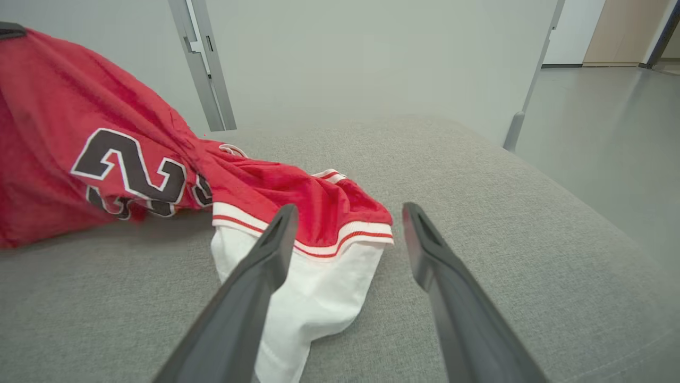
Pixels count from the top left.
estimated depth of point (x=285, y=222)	9.5 cm.
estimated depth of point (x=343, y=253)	19.1 cm.
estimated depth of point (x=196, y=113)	73.6 cm.
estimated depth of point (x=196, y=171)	23.0 cm.
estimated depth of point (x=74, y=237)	24.4 cm.
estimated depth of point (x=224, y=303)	6.4 cm.
